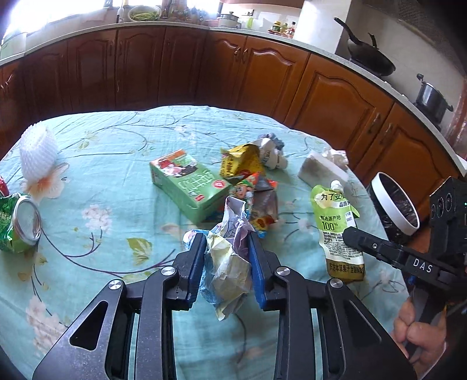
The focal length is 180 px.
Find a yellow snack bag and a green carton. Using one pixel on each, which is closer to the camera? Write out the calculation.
Yellow snack bag: pixel (239, 164), depth ≈ 21.0 cm
Green carton: pixel (190, 187), depth ≈ 17.5 cm
Depths: 17.5 < 21.0
Closer to the camera: green carton
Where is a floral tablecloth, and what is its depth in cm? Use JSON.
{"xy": [117, 234], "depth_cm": 15.5}
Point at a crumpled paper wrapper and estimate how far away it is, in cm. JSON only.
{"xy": [229, 263], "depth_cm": 9.7}
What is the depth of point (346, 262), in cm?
13.7
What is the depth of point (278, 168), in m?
0.279
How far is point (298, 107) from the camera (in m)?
0.807
